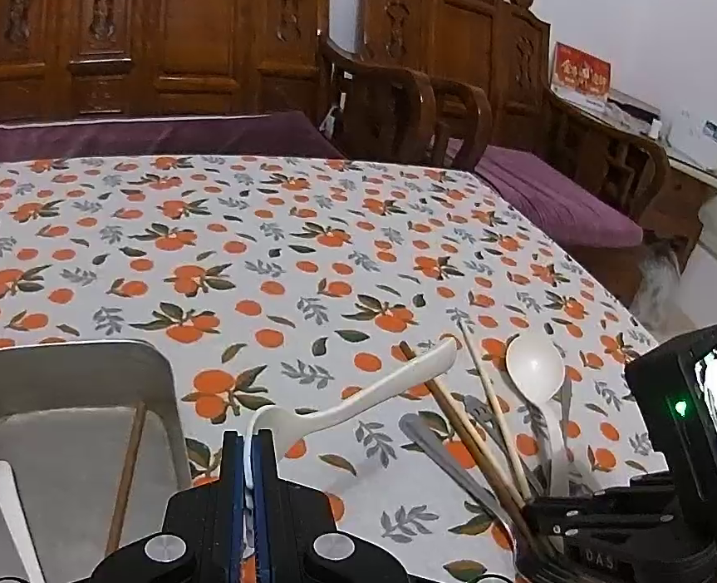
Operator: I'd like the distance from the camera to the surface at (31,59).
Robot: 38.6 in.
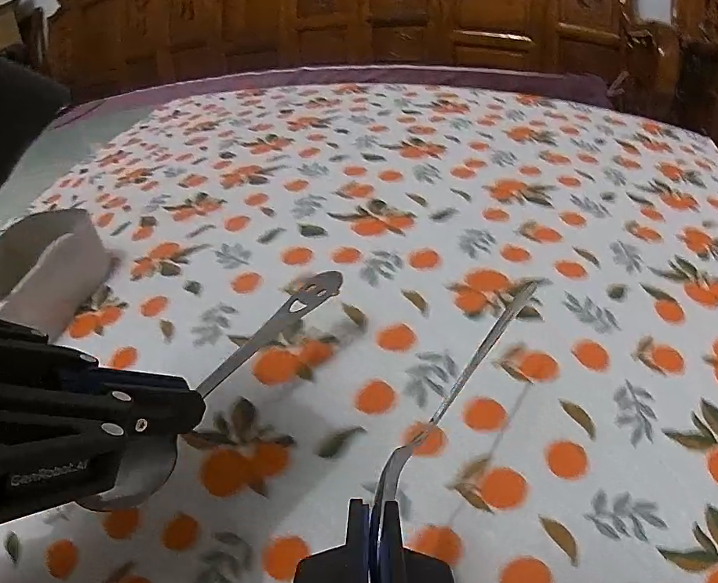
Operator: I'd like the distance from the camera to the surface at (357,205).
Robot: 15.0 in.
